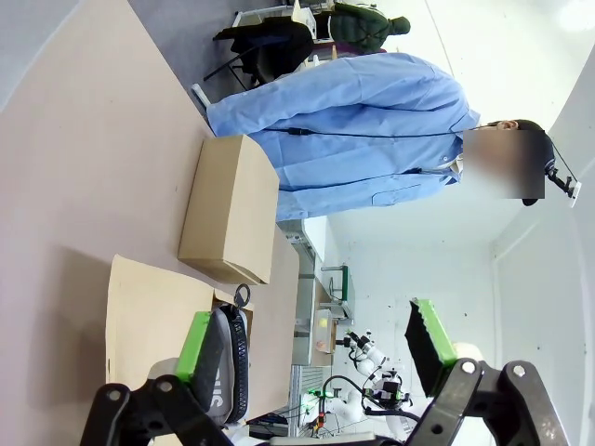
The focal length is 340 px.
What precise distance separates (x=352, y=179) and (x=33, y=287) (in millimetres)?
818

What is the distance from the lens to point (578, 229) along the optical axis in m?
1.928

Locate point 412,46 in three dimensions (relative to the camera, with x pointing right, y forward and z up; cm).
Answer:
(99.2, 251.0, 156.5)

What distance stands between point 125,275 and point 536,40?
3123 millimetres

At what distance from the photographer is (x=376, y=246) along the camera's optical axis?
12.576ft

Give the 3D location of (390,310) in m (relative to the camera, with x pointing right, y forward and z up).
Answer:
(0.994, 3.424, -0.882)

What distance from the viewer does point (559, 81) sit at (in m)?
2.090

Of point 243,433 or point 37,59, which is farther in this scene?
point 243,433

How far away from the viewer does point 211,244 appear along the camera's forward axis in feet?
1.721

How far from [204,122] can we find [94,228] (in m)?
0.340

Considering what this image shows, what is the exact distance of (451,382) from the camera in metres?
0.083

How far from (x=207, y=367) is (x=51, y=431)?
0.328 m

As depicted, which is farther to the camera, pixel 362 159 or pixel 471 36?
pixel 471 36

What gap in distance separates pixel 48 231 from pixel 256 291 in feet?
2.074

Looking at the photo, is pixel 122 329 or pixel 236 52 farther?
pixel 236 52

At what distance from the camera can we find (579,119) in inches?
75.84

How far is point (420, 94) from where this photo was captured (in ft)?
2.519

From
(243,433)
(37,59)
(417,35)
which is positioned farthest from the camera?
(417,35)

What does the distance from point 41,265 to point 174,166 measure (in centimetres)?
29.8

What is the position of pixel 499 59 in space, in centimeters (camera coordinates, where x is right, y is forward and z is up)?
(169.7, 222.3, 141.1)

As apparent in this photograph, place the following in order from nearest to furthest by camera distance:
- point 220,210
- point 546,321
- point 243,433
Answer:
point 220,210
point 243,433
point 546,321

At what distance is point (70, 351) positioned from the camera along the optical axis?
0.305 metres

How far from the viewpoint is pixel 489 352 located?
2.922m
